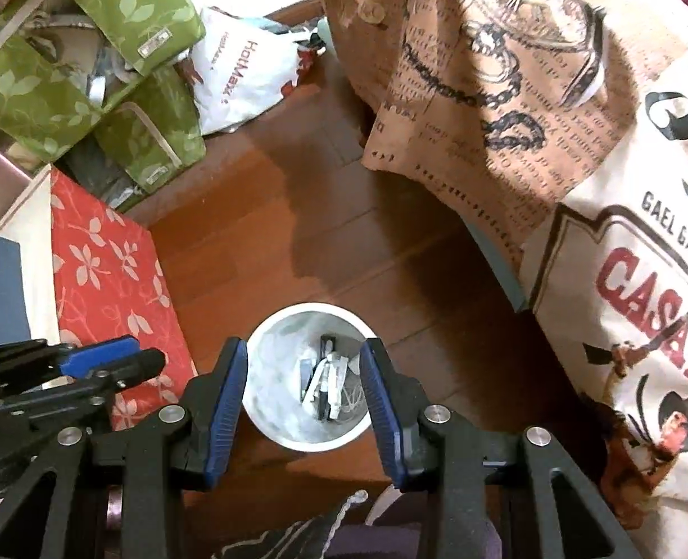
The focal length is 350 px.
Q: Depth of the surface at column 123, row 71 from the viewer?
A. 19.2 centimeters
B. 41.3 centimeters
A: B.
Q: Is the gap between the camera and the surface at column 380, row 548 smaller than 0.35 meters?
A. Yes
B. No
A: A.
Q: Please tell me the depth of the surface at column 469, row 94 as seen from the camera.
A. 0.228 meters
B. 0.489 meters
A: A.
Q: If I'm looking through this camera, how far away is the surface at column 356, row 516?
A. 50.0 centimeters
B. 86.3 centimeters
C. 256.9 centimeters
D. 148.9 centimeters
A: A.
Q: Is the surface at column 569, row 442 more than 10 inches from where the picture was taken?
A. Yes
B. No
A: A.
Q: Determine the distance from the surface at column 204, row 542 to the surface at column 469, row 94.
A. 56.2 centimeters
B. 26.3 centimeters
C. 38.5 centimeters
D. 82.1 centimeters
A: D.
